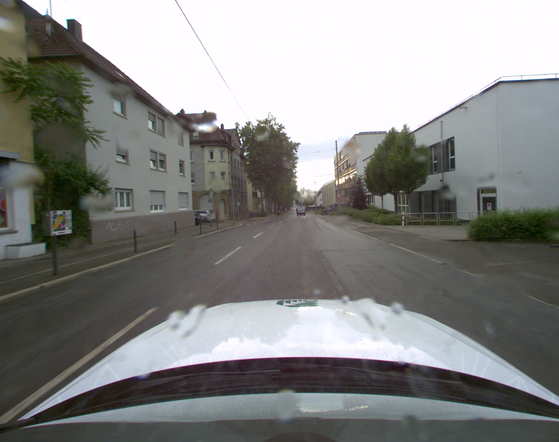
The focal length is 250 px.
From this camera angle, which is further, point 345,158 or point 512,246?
point 345,158

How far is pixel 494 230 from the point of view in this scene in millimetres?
8685

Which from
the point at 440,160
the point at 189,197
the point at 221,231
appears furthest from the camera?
the point at 189,197

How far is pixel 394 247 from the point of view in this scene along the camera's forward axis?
8844 millimetres

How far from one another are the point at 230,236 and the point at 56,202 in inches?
308

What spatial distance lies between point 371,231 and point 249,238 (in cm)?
668

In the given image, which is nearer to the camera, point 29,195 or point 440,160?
point 29,195

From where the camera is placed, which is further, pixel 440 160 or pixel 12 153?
pixel 440 160

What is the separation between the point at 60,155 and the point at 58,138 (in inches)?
79.4

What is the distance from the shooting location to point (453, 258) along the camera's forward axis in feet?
21.7

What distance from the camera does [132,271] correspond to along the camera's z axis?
690cm

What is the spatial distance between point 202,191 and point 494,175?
33763 millimetres

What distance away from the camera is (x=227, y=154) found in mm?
37797

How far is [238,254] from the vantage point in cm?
827

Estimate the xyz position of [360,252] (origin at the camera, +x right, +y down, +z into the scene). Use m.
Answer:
(2.63, 0.98, 8.05)

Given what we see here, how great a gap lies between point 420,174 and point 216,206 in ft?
92.4

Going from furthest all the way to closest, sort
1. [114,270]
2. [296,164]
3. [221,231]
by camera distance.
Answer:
[296,164] > [221,231] > [114,270]

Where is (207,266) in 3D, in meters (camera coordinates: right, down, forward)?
(-1.89, 1.17, 6.96)

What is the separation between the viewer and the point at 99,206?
13889mm

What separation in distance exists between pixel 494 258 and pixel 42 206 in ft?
53.2

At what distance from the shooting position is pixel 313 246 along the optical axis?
9.57 m

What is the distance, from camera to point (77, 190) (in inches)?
483

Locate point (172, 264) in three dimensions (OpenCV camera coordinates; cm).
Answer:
(-302, 120, 749)
